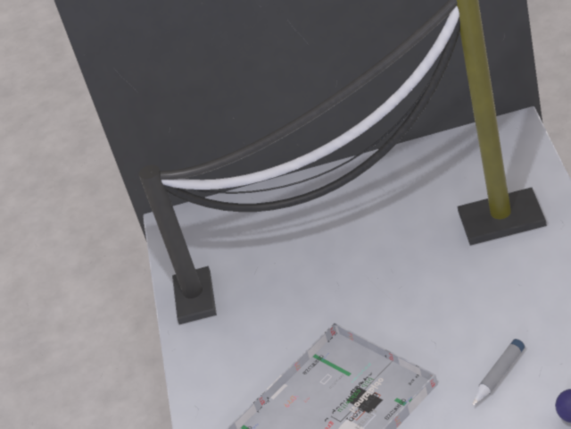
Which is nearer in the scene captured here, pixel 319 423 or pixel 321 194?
pixel 319 423

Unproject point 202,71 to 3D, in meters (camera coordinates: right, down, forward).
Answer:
(-0.122, -0.211, 2.173)

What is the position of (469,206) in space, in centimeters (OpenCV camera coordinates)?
(26.9, -1.1, 215.5)

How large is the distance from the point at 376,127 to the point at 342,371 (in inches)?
18.31

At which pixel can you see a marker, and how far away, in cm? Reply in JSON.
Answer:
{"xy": [499, 369], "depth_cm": 191.1}

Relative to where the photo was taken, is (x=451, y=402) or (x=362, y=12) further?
(x=362, y=12)

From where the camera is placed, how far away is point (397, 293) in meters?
2.078

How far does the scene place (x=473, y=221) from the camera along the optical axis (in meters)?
2.131

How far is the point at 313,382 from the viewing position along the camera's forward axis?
1984 mm

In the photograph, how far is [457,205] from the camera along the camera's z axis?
218.6 cm

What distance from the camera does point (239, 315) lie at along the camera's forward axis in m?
2.113

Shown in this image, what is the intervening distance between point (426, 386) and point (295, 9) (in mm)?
586

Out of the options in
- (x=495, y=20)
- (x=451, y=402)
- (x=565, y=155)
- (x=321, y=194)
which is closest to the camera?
(x=451, y=402)

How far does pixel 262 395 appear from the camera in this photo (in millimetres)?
1966

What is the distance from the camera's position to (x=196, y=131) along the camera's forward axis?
7.353ft

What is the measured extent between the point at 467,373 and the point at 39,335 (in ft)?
5.696

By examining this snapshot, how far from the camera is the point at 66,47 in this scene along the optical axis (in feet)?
14.307

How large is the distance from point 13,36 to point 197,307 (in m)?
2.541
